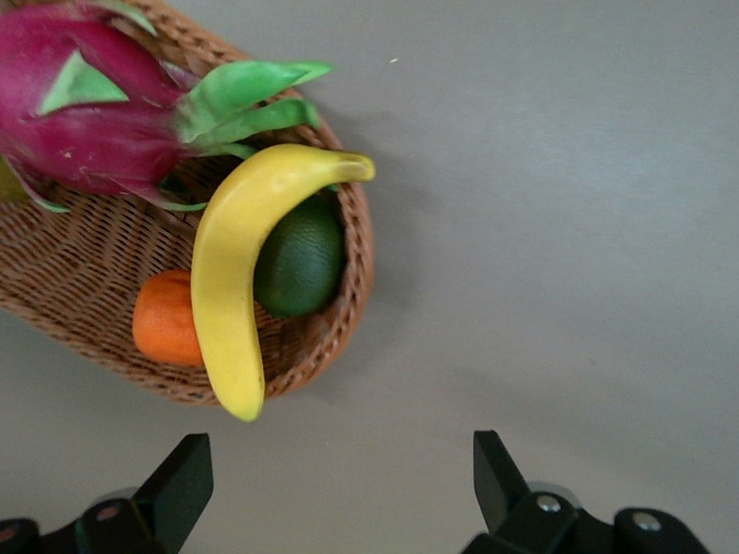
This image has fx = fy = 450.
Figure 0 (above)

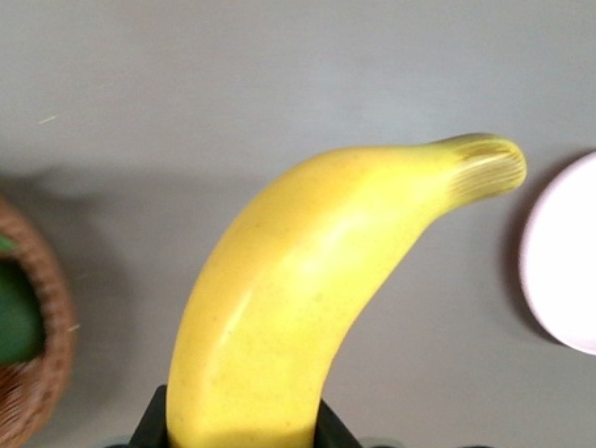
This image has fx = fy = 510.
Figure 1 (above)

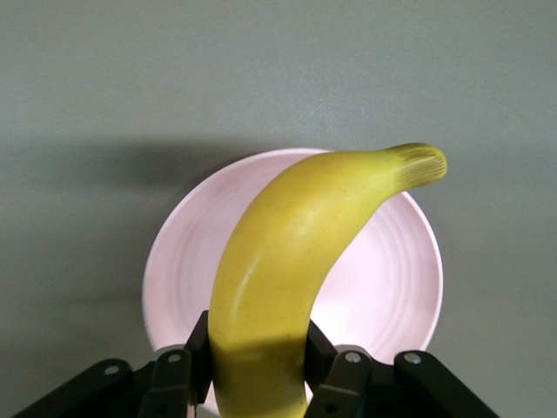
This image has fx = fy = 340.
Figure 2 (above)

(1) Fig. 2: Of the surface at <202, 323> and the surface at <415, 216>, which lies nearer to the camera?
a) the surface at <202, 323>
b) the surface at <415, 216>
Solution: a)
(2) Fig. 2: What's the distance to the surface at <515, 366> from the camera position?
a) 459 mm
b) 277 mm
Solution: b)
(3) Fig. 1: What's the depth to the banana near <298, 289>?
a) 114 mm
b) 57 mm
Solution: a)
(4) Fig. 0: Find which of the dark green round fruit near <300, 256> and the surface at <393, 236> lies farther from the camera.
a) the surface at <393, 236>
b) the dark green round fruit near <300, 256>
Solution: a)
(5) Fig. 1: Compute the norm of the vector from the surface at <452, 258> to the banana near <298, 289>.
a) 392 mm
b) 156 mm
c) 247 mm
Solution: a)
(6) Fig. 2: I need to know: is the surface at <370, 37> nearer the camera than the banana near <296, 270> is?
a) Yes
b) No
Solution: b)
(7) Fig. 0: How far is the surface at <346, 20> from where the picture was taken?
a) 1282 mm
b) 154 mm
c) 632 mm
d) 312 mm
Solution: d)
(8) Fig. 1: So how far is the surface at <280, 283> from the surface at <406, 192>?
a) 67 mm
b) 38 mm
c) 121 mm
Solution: b)
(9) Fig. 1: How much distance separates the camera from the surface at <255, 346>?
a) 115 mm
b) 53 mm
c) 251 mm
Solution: a)
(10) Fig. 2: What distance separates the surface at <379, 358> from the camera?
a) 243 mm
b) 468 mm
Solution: a)
